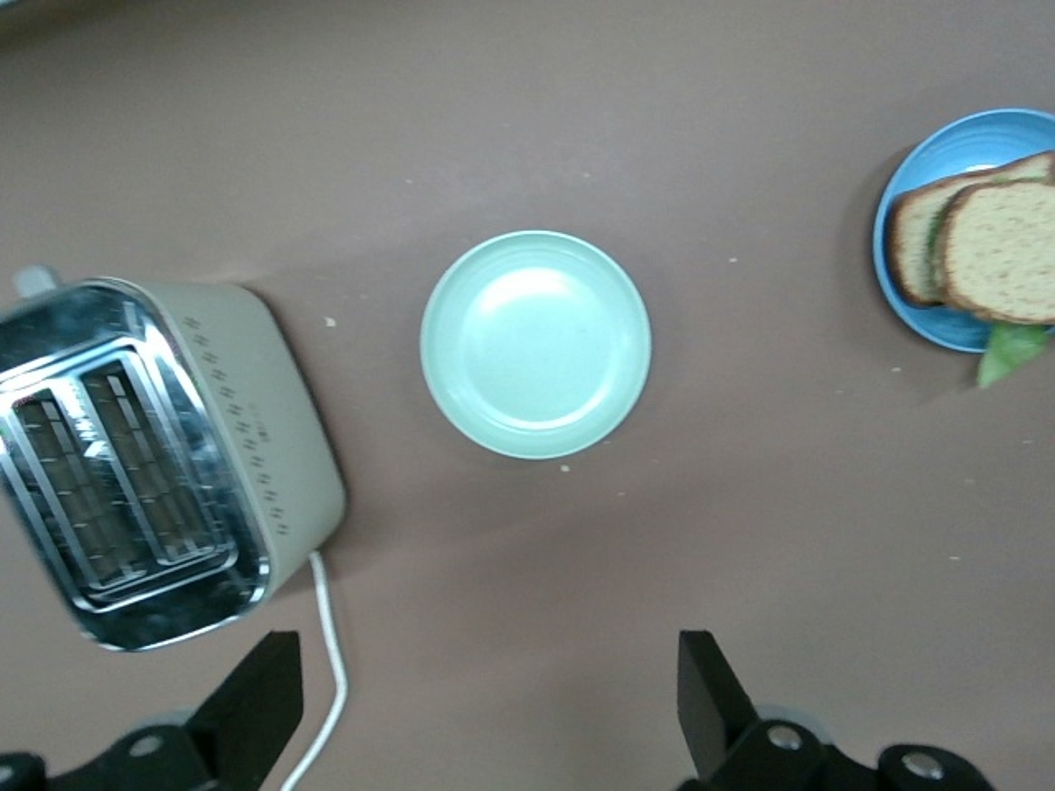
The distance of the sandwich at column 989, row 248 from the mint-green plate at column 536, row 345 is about 37 cm.
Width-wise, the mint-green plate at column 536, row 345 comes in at 20 cm.
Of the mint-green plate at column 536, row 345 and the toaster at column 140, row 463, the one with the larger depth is the mint-green plate.
